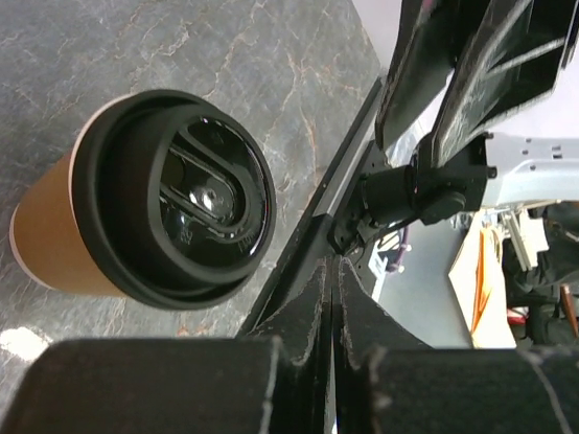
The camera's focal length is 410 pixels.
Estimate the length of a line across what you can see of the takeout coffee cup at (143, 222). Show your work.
True size ~ 7.9 cm
Opposite edges: (131, 296), (165, 90)
Apparent size = sqrt((165 - 131)**2 + (296 - 90)**2) = 209 px
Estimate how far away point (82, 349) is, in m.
0.03
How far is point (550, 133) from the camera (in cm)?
68.5
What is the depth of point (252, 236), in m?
0.17
